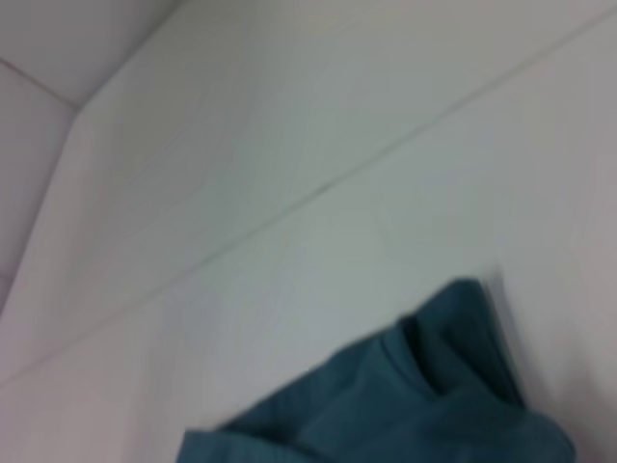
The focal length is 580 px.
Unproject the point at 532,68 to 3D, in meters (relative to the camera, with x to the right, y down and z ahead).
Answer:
(0.129, -0.098, 0.347)

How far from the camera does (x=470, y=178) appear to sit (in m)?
0.34

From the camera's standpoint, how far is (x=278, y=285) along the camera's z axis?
42.9 centimetres

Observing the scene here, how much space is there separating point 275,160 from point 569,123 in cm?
26.8

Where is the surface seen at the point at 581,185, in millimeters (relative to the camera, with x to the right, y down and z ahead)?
(130, -24, 287)

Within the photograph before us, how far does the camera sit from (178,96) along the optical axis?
786 millimetres

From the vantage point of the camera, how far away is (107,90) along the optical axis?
3.565 ft

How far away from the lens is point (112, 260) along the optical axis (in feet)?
2.26

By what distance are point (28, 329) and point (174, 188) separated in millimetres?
321

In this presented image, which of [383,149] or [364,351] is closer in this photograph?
[364,351]

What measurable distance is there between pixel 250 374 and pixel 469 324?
0.18 metres

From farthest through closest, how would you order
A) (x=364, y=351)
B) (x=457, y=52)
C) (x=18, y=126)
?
1. (x=18, y=126)
2. (x=457, y=52)
3. (x=364, y=351)

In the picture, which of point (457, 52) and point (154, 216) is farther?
point (154, 216)

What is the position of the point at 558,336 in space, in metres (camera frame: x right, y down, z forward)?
(0.108, 0.045, 0.261)

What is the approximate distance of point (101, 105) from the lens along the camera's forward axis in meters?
1.07

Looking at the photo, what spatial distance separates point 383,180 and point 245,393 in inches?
6.77

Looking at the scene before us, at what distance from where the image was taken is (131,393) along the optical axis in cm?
51.1

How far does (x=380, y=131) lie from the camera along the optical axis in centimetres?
42.6

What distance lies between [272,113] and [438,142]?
0.23m

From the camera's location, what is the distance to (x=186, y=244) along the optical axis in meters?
0.57

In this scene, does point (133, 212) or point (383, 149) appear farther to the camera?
point (133, 212)

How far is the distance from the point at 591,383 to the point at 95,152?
0.87 metres

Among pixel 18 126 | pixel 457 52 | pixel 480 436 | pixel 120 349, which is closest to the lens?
pixel 480 436
